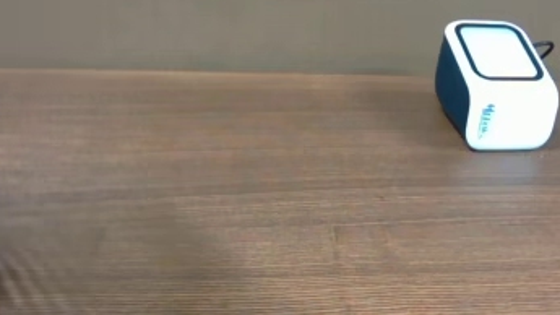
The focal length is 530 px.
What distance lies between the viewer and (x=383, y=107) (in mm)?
563

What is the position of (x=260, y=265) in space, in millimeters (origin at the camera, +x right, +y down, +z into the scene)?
(-13, 73, 354)

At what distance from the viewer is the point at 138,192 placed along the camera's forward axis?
419mm

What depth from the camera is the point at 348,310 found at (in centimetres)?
32.3

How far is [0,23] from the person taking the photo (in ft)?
1.951

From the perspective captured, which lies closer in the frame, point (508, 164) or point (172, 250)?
point (172, 250)

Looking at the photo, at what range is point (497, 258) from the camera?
1.201 ft

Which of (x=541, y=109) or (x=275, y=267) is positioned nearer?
(x=275, y=267)

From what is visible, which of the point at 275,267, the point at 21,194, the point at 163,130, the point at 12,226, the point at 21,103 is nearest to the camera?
the point at 275,267

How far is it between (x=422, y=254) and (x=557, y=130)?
27.1 cm

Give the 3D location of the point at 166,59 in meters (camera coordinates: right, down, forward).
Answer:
(-0.132, -0.114, 0.628)

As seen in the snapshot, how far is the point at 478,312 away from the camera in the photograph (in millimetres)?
324

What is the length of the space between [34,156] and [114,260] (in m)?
0.158

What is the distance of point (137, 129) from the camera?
505mm

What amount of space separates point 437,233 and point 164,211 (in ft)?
0.675

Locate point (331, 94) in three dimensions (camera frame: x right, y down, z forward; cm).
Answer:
(5.8, -6.9, 58.5)

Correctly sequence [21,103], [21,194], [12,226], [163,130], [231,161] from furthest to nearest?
[21,103] > [163,130] > [231,161] > [21,194] > [12,226]

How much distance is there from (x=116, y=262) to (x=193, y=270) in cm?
5.3

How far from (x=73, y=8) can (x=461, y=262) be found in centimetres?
48.3

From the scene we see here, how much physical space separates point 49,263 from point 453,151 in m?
0.355

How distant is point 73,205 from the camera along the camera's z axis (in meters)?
0.402

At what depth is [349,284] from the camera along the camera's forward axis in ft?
1.121
